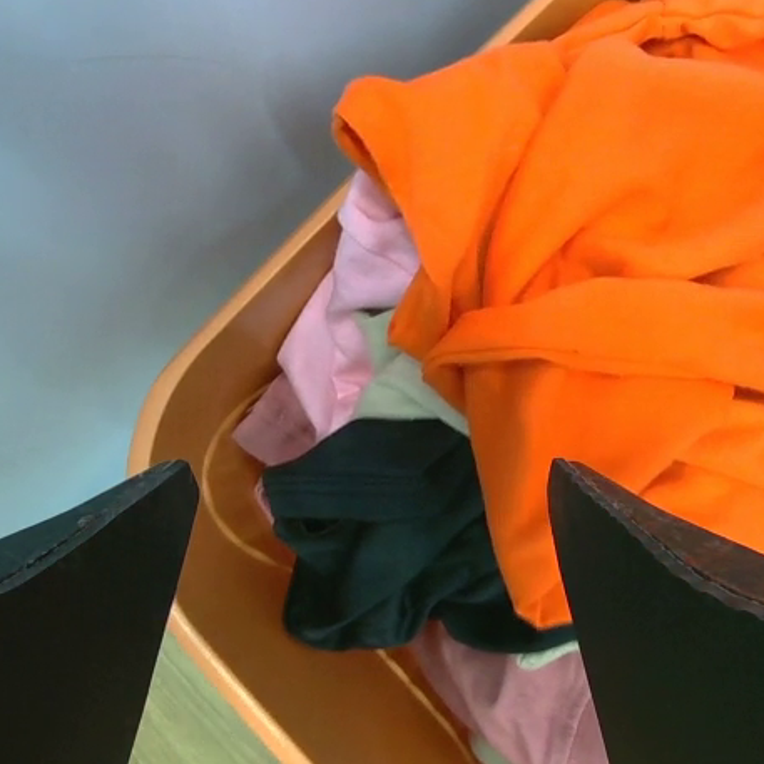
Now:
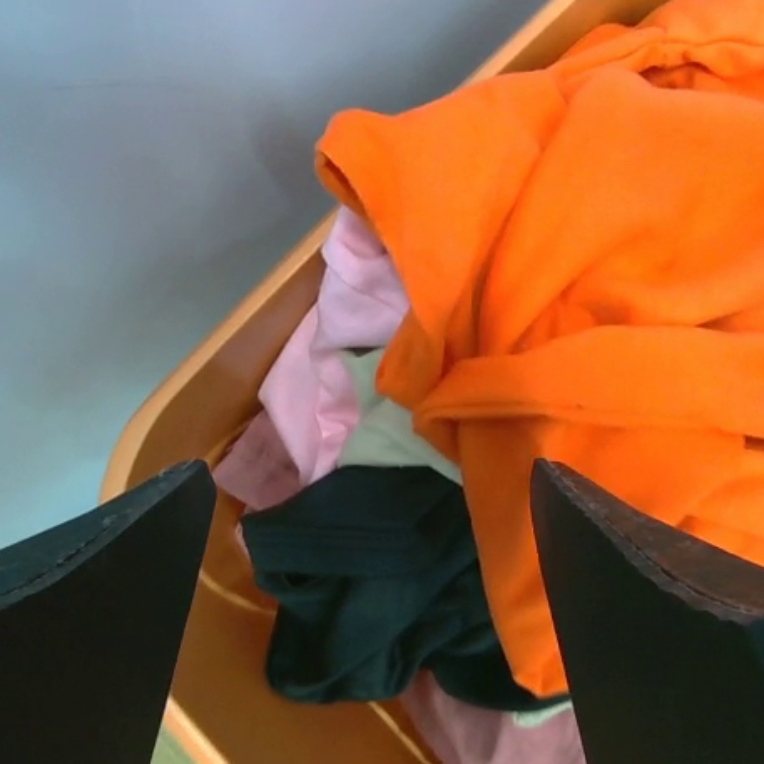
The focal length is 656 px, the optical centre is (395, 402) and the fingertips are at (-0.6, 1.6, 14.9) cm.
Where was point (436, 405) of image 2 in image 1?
[443, 352]
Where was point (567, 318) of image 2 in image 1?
[566, 272]
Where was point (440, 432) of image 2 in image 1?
[447, 377]
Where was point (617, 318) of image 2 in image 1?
[613, 271]
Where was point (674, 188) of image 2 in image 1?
[668, 150]
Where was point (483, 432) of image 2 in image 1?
[487, 376]
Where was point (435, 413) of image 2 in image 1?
[442, 360]
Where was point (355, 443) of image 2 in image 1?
[368, 398]
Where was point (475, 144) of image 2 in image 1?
[481, 109]
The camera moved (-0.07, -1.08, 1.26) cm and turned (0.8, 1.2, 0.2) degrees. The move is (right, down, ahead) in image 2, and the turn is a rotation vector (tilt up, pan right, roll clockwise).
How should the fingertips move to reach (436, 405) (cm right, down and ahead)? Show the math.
In image 1: (443, 352)
Lens distortion: small
Without the rotation = (443, 352) rotated by (-0.8, -1.2, -0.2) degrees = (429, 361)
Parallax in y = 361 - 405 = -44 px
Pixels from centre = 361 - 402 = -41 px
Depth = (focal length * move down - pixels from centre * move ahead) / parallax = (656 * (-1.08) - (-41) * 1.26) / (-44) = (-708.48 - (-51.66)) / (-44) = -656.82 / (-44) = 14.9 cm
Right of the camera = (x - centre x) * depth / focal length = (436 - 395) * 14.9 / 656 = 0.9 cm
Down from the camera = (y - centre y) * depth / focal length = (405 - 402) * 14.9 / 656 = 0.1 cm
From the fingertips = (right, down, depth) - fingertips = (0.9, 0.1, 14.9) - (-0.6, 1.6, 14.9) = (1.5, -1.5, 0.0) cm
Would closing now pinch that exact spot? maybe
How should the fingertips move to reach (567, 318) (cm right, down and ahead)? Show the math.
In image 1: (566, 272)
Lens distortion: small
Without the rotation = (566, 272) rotated by (-0.8, -1.2, -0.2) degrees = (551, 282)
Parallax in y = 282 - 318 = -36 px
Pixels from centre = 282 - 402 = -120 px
Depth = (focal length * move down - pixels from centre * move ahead) / parallax = (656 * (-1.08) - (-120) * 1.26) / (-36) = (-708.48 - (-151.2)) / (-36) = -557.28 / (-36) = 15.5 cm
Right of the camera = (x - centre x) * depth / focal length = (567 - 395) * 15.5 / 656 = 4.1 cm
Down from the camera = (y - centre y) * depth / focal length = (318 - 402) * 15.5 / 656 = -2.0 cm
From the fingertips = (right, down, depth) - fingertips = (4.1, -2.0, 15.5) - (-0.6, 1.6, 14.9) = (4.7, -3.6, 0.6) cm
Would closing now pinch that exact spot? no
